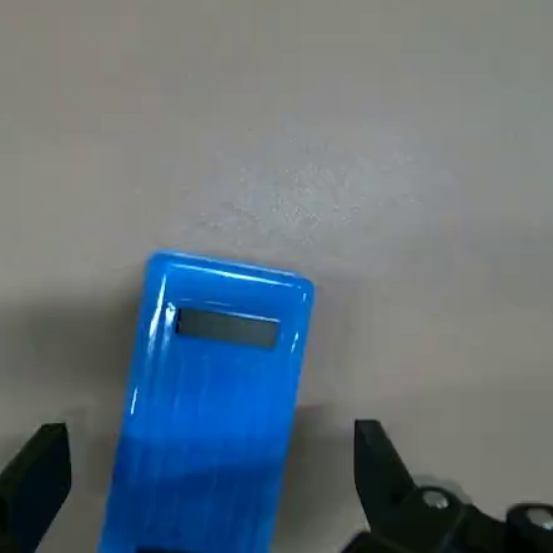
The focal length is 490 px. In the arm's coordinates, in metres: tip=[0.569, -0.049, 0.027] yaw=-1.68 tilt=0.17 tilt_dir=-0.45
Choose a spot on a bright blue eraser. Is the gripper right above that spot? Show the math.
Bright blue eraser: pixel (217, 391)
Where the gripper would land: (216, 424)
Error right in the picture ≈ 0.000 m
Error up in the picture ≈ 0.014 m
Picture right, in the arm's axes = (cos(yaw), sin(yaw)) = (cos(-1.68), sin(-1.68)) = (-0.109, -0.994)
Picture up, in the arm's axes = (-sin(yaw), cos(yaw)) = (0.994, -0.109)
Move = error right * picture right + error up * picture up = 0.000 * (-0.109, -0.994) + 0.014 * (0.994, -0.109) = (0.014, -0.002) m
New position = tip + move = (0.569, -0.049) + (0.014, -0.002) = (0.583, -0.051) m
Distance to move = sqrt(0.014^2 + (-0.002)^2) = 0.014 m
Lined up (within 0.02 m)? 0.014 < 0.02, so yes
